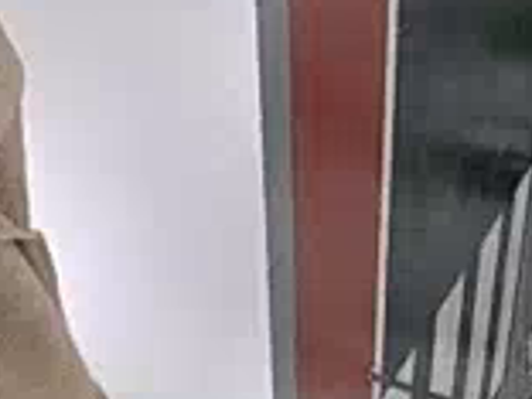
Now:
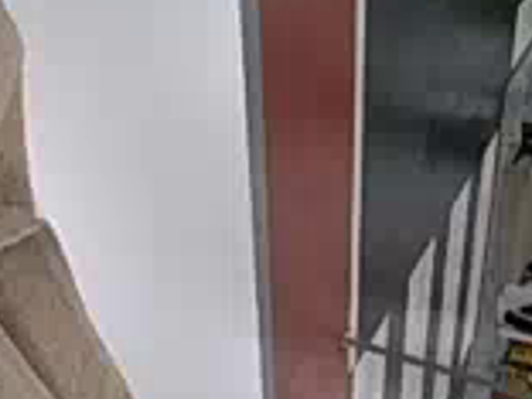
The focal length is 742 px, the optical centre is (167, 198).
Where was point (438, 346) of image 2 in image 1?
[466, 384]
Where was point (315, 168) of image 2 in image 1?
[342, 197]
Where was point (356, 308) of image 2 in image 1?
[381, 342]
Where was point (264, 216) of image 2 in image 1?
[288, 244]
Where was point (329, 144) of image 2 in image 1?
[357, 174]
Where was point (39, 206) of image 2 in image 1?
[37, 222]
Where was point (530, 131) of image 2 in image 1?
out of view
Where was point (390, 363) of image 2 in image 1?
out of view
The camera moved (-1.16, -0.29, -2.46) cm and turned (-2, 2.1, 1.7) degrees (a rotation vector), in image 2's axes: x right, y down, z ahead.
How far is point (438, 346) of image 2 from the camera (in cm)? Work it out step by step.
Match in image 1: (466, 384)
Lens distortion: small
Corrected for the turn = (466, 384) rotated by (2, -2.1, -1.7) degrees = (438, 346)
Parallax in x = 438 - 438 = 0 px, too small to triangulate
Depth by eye ~ 577.6 cm
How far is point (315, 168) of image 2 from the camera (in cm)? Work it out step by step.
Match in image 1: (342, 197)
Lens distortion: small
Corrected for the turn = (342, 197) rotated by (2, -2.1, -1.7) degrees = (313, 166)
Parallax in x = 313 - 315 = -2 px, too small to triangulate
Depth by eye ~ 290.8 cm
